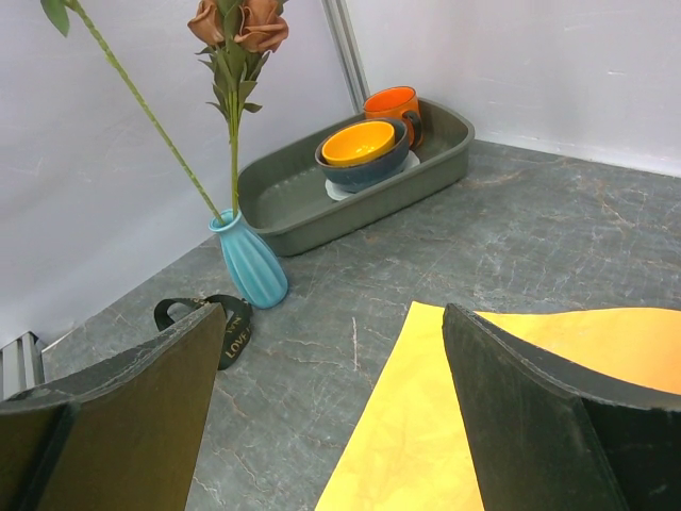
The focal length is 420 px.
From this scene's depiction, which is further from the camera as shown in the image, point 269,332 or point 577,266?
point 269,332

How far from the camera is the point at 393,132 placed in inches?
23.40

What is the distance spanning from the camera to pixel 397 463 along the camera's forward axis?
0.32 meters

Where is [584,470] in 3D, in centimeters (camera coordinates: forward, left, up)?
(6.6, -3.9, -3.4)

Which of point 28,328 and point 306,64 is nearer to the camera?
point 28,328

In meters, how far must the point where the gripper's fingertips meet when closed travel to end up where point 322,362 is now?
0.29

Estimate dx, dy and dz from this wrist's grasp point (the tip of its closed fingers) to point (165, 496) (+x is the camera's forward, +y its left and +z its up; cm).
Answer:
(-5.0, 4.0, -3.7)

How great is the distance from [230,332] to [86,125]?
392 mm

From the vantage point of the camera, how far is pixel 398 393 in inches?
14.44

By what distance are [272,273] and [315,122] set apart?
1.447 ft

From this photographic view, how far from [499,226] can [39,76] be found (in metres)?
0.63

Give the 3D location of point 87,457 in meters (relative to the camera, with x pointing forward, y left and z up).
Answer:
(0.068, 0.042, -0.033)

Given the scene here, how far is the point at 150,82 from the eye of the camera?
63.0cm

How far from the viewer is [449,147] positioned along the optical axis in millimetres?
642

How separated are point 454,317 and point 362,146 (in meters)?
0.52

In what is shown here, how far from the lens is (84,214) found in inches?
25.21

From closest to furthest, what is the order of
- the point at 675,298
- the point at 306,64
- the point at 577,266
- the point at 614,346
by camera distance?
the point at 614,346, the point at 675,298, the point at 577,266, the point at 306,64

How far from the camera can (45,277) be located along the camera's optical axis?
25.16 inches

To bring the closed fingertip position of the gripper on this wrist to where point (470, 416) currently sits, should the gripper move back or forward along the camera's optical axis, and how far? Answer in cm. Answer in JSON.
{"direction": "back", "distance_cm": 2.9}

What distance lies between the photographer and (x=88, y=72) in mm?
580

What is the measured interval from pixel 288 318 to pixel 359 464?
20.2 cm

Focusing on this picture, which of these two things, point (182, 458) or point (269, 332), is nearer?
point (182, 458)

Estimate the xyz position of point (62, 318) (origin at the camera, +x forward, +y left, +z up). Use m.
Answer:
(0.675, 0.453, -0.102)

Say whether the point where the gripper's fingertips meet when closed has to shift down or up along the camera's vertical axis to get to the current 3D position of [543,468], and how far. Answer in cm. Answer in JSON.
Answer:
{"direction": "down", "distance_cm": 2.0}

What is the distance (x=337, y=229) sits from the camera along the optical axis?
1.847 ft

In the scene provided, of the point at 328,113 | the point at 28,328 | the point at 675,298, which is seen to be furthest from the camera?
the point at 328,113

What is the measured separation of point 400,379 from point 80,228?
553 millimetres
